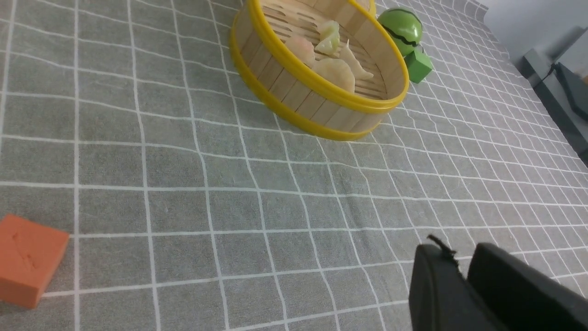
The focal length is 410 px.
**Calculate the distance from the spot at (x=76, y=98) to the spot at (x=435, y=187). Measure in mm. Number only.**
438

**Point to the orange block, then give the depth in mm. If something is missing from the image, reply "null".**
(x=27, y=259), 228 millimetres

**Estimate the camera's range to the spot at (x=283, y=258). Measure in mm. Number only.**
362

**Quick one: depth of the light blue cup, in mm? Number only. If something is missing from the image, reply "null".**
null

